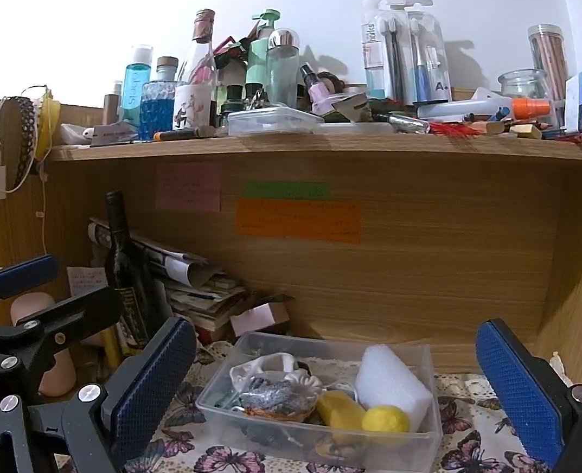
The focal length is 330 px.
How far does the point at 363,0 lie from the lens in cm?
39.5

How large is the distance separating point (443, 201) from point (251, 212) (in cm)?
30.6

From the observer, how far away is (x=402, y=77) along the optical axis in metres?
0.403

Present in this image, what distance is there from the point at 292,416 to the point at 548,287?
429 mm

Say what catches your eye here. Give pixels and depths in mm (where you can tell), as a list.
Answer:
- yellow ball (385, 419): 287 mm
- white scrunchie (262, 367): 389 mm
- silver scrubber (270, 394): 327 mm
- white foam block (392, 383): 329 mm
- clear plastic bin (420, 440)

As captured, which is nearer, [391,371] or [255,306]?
[391,371]

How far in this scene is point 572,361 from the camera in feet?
0.978

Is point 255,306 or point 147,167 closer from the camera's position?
point 255,306

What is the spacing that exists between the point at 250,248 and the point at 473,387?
416mm

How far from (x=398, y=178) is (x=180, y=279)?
35.4 cm

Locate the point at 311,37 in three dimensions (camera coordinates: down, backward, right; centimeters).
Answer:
(-32.7, -48.2, 2.5)

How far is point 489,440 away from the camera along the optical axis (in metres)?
0.287

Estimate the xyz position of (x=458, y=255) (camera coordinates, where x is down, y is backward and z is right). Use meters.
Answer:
(0.029, -0.460, 0.251)

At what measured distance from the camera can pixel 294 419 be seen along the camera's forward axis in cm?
31.1

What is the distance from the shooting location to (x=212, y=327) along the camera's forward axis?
1.619 feet

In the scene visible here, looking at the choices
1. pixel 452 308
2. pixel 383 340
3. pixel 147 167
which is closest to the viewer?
pixel 452 308

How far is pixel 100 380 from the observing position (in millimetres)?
447

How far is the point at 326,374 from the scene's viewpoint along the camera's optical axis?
0.474m
